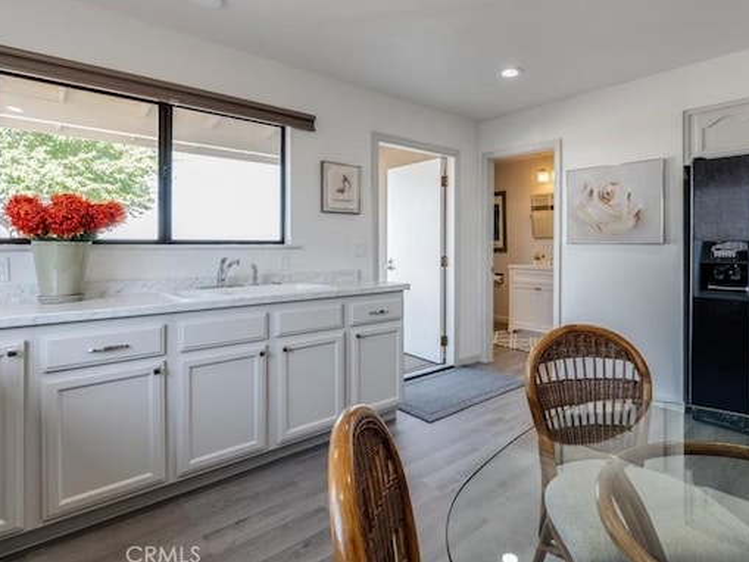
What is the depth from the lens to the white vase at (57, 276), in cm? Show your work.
Edge pixels: (60, 240), (60, 303)
Physical size parallel to the image plane ≈ 28.5 cm
Apparent size = 303 - 240 = 63 px
Focal length ≈ 430 px
Depth = focal length * physical size / apparent size = 430 * 28.5 / 63 = 194.5 cm
